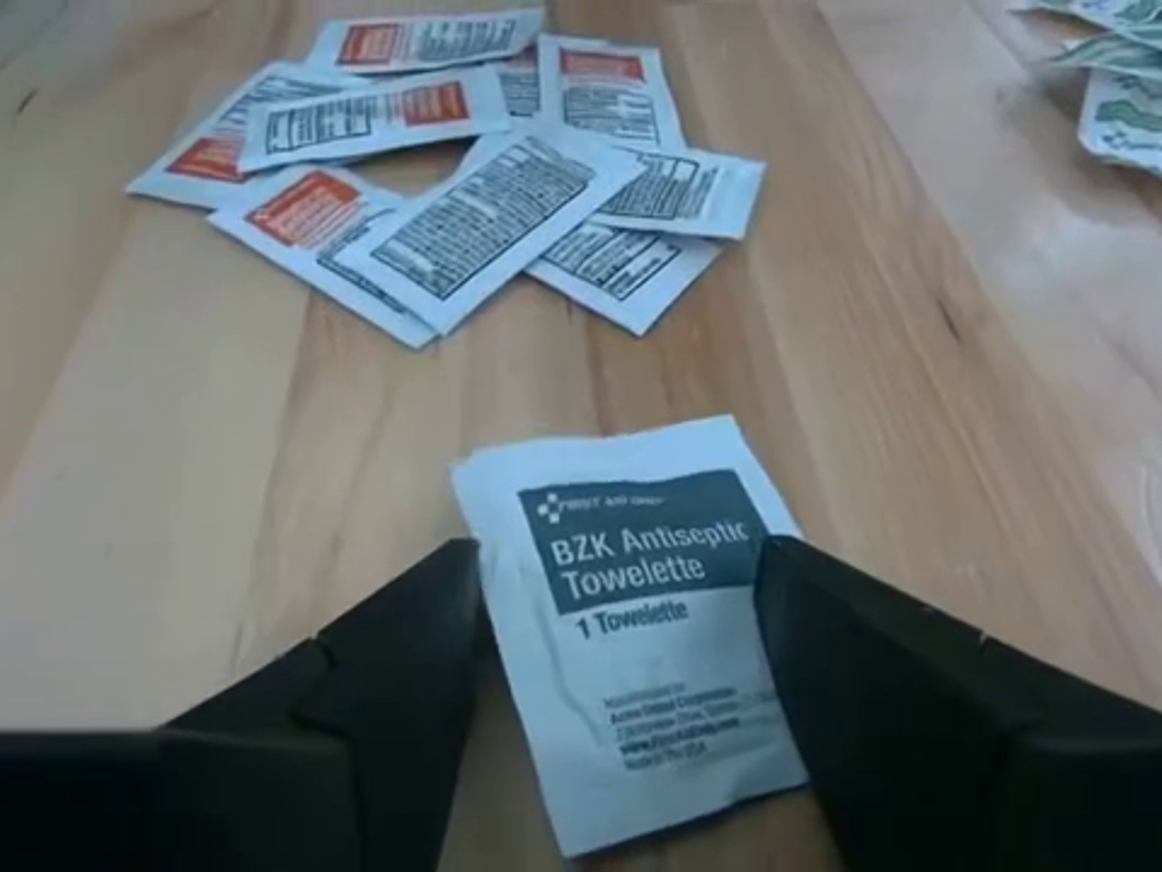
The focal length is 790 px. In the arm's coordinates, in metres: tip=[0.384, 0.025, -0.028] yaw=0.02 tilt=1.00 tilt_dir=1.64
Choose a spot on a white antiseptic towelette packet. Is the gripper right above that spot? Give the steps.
White antiseptic towelette packet: pixel (620, 616)
Spot straight below the gripper: (627, 579)
Gap right in the picture ~ -0.001 m
Gap up in the picture ~ -0.006 m
Picture right, in the arm's axes = (cos(yaw), sin(yaw)) = (cos(0.02), sin(0.02)) = (1.000, 0.020)
Picture up, in the arm's axes = (-sin(yaw), cos(yaw)) = (-0.020, 1.000)
Move = gap right * picture right + gap up * picture up = -0.001 * (1.000, 0.020) + (-0.006) * (-0.020, 1.000) = (-0.001, -0.006) m
New position = tip + move = (0.384, 0.025) + (-0.001, -0.006) = (0.383, 0.019) m
Length of the move = sqrt((-0.001)**2 + (-0.006)**2) = 0.006 m
Lined up (within 0.02 m)? 0.006 < 0.02, so yes
